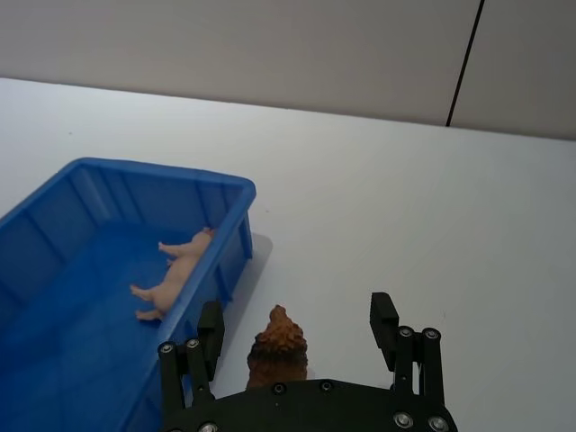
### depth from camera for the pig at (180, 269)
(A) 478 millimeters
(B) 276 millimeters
B

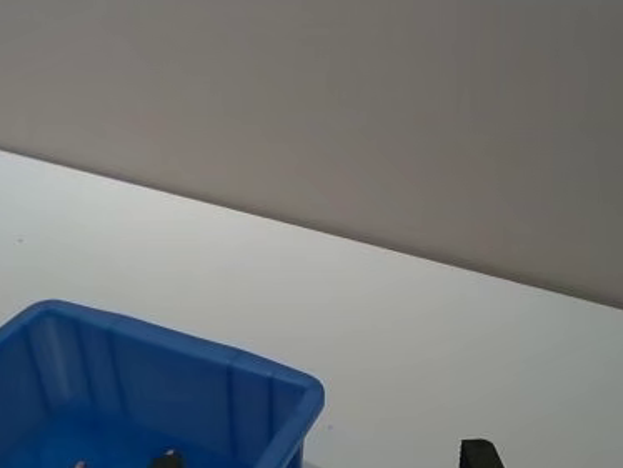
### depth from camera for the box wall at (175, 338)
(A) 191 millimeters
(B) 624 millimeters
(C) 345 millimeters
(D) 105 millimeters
C

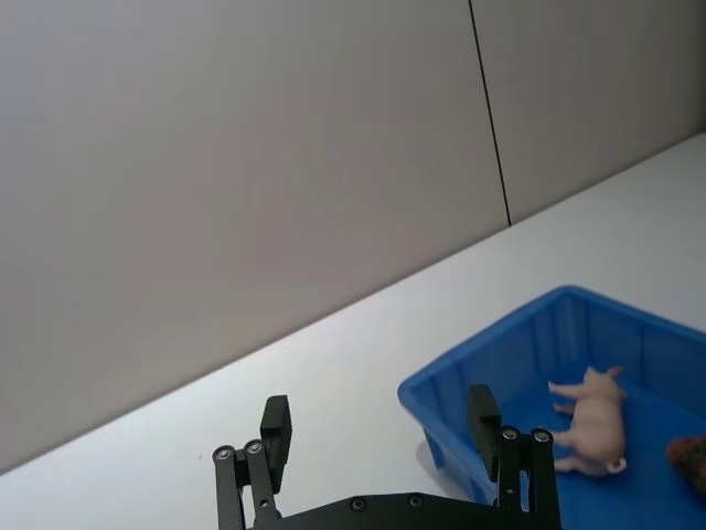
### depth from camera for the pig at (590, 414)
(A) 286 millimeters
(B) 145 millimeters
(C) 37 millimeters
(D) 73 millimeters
A

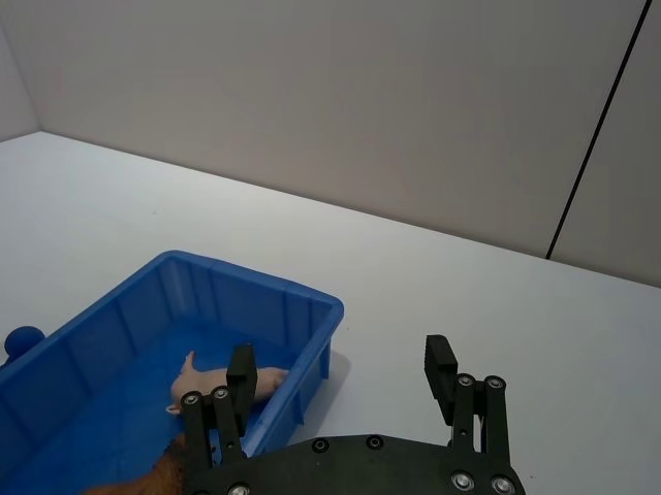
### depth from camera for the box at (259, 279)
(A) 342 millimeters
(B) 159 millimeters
A

